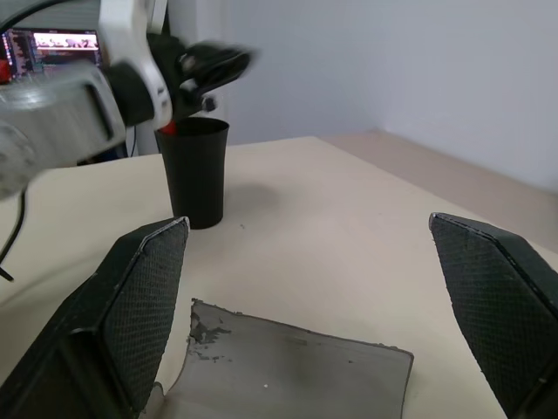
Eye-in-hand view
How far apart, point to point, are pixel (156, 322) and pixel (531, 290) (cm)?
Around 7.5 cm, point to point.
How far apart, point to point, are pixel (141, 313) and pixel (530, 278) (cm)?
Around 7.5 cm, point to point.
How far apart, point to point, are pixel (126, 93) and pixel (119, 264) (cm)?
Around 21.3 cm, point to point.
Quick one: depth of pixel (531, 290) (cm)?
Looks like 6.2 cm.
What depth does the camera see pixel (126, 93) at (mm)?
Looks like 244 mm.
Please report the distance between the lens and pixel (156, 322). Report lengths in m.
It's 0.077 m away.
